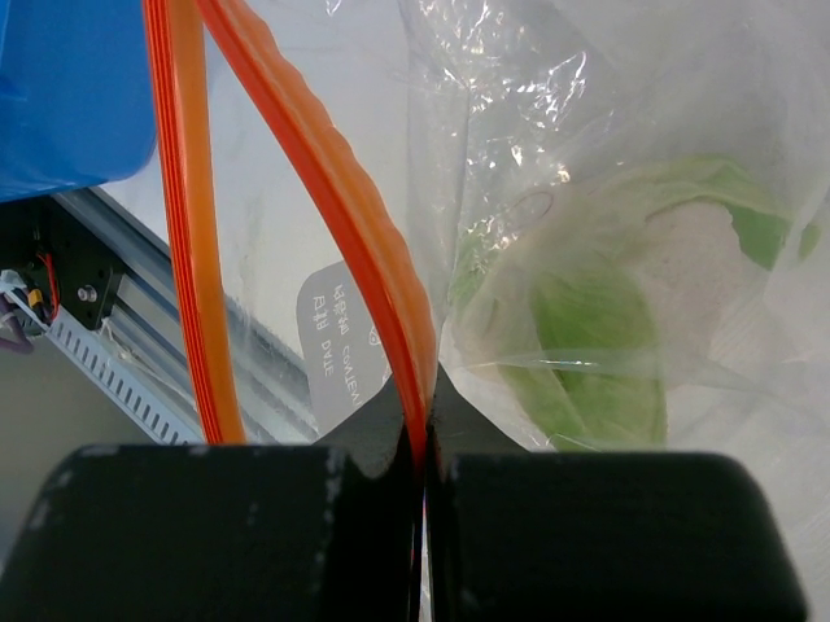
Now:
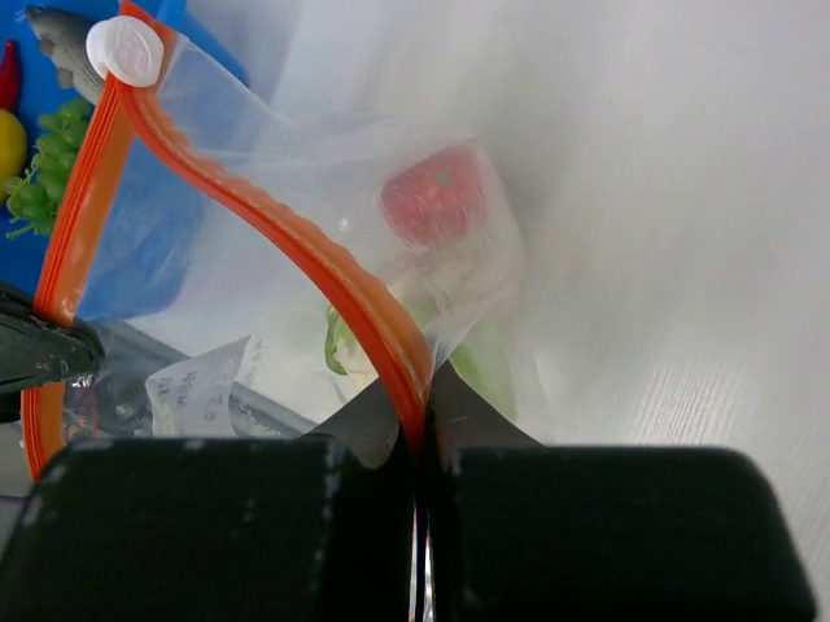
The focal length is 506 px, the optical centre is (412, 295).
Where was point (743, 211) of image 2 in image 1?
out of view
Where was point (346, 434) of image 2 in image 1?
on the gripper
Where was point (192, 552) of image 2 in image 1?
on the gripper
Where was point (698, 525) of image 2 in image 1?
on the gripper
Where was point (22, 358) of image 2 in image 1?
moved
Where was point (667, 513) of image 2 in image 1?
on the gripper
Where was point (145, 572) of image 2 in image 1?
on the gripper
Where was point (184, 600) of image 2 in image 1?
on the gripper
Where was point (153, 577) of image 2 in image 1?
on the gripper
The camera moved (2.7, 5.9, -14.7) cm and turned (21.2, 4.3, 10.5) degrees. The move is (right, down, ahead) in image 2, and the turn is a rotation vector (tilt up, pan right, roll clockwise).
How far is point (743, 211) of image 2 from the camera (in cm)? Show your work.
Same point in image 1: out of view, so can't triangulate
Depth ~ 34.8 cm
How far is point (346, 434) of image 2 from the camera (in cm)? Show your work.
Same point in image 1: it moves with the camera, so can't triangulate
Depth ~ 8.7 cm
